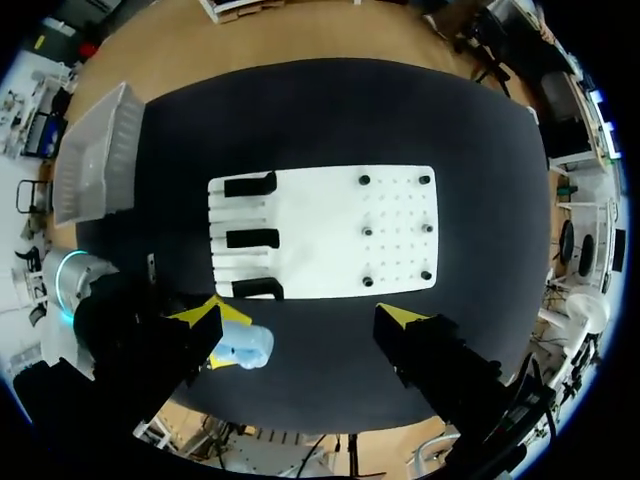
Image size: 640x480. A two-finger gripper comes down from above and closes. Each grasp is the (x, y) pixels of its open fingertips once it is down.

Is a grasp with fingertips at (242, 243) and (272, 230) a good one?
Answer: No

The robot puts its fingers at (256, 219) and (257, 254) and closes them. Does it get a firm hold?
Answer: Yes

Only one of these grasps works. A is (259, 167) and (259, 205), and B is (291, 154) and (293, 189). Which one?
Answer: A

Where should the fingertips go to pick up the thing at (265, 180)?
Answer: [[254, 170], [255, 204]]

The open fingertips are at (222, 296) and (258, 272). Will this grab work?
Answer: No

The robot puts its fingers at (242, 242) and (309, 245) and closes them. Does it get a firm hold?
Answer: No

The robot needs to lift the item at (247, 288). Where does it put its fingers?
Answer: [[259, 269], [263, 300]]

